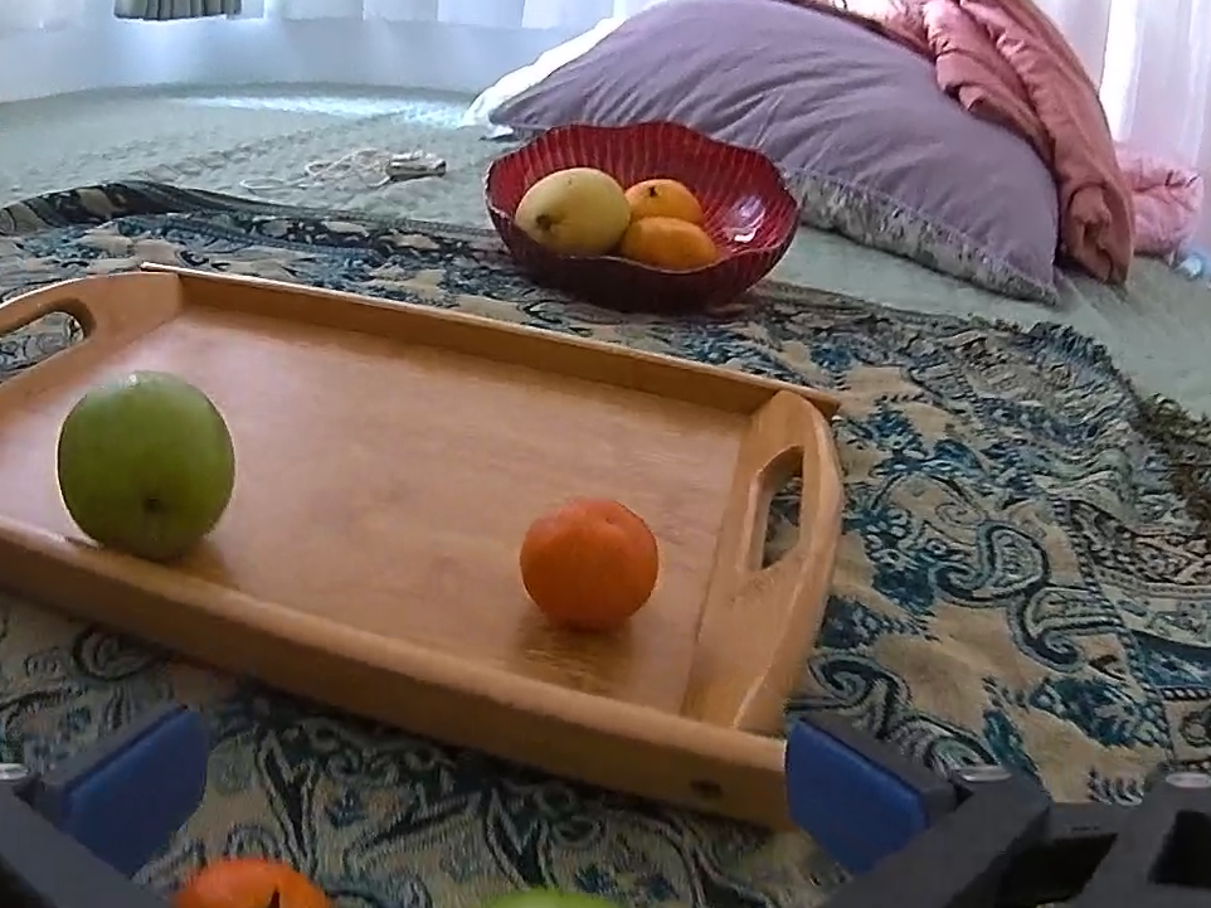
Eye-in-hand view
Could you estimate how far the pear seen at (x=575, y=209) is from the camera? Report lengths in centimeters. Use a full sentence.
The depth of the pear seen at (x=575, y=209) is 58.9 cm.
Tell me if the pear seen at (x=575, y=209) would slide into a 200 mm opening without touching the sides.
yes
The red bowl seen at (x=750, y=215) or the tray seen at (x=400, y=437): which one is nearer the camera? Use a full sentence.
Looking at the red bowl seen at (x=750, y=215) and the tray seen at (x=400, y=437), what sits nearer the lens is the tray.
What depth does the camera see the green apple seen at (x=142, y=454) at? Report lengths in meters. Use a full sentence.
From where the picture was taken, the green apple seen at (x=142, y=454) is about 0.268 m away.
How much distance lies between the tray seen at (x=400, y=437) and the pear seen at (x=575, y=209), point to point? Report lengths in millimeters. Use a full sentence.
The straight-line distance between the tray seen at (x=400, y=437) and the pear seen at (x=575, y=209) is 277 mm.
